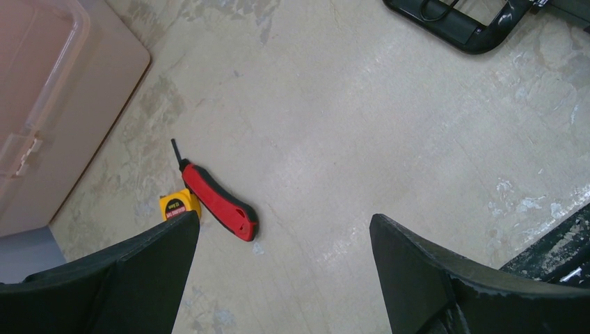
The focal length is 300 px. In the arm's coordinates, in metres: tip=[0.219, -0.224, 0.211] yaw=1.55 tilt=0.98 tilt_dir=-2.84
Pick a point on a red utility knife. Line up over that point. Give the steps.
Red utility knife: at (234, 213)
Going straight down, the gripper lands at: (369, 201)
Error right in the picture ≈ -0.163 m
Error up in the picture ≈ -0.018 m
Picture right, in the arm's axes = (cos(yaw), sin(yaw)) = (cos(1.55), sin(1.55)) = (0.021, 1.000)
Picture up, in the arm's axes = (-sin(yaw), cos(yaw)) = (-1.000, 0.021)
Move = error right × picture right + error up × picture up = -0.163 × (0.021, 1.000) + (-0.018) × (-1.000, 0.021) = (0.015, -0.163) m
Goal = tip + move = (0.219, -0.224) + (0.015, -0.163) = (0.234, -0.387) m
Length of the move = √(0.015² + (-0.163)²) = 0.164 m
Lined up before moving (within 0.02 m)? 0.164 ≥ 0.02, so no
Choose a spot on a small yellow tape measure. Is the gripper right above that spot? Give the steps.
Small yellow tape measure: at (181, 202)
Going straight down, the gripper lands at: (369, 201)
Error right in the picture ≈ -0.252 m
Error up in the picture ≈ -0.006 m
Picture right, in the arm's axes = (cos(yaw), sin(yaw)) = (cos(1.55), sin(1.55)) = (0.021, 1.000)
Picture up, in the arm's axes = (-sin(yaw), cos(yaw)) = (-1.000, 0.021)
Move = error right × picture right + error up × picture up = -0.252 × (0.021, 1.000) + (-0.006) × (-1.000, 0.021) = (0.001, -0.252) m
Goal = tip + move = (0.219, -0.224) + (0.001, -0.252) = (0.220, -0.476) m
Length of the move = √(0.001² + (-0.252)²) = 0.252 m
Lined up (within 0.02 m)? 0.252 ≥ 0.02, so no
